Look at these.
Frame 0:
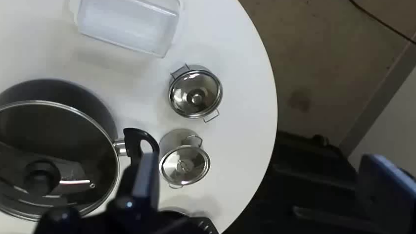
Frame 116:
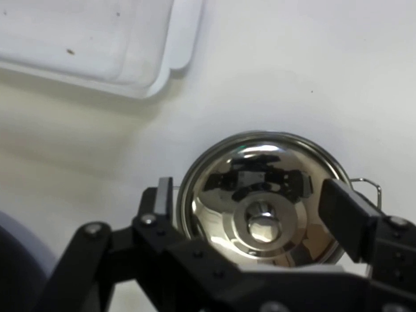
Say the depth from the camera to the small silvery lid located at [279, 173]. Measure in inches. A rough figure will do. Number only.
8
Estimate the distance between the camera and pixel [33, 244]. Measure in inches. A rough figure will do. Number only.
10
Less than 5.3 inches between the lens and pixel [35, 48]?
Nope.
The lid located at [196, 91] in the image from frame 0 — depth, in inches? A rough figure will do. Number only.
26
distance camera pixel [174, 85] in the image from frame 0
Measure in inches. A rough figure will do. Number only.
26
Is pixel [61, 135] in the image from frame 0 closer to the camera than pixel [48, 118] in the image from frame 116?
Nope.
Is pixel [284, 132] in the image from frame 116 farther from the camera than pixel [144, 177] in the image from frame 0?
Yep.
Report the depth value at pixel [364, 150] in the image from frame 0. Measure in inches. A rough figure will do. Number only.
62
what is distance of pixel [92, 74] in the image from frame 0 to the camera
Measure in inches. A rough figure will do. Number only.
25
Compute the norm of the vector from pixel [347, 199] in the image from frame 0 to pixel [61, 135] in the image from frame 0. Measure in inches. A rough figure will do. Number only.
39
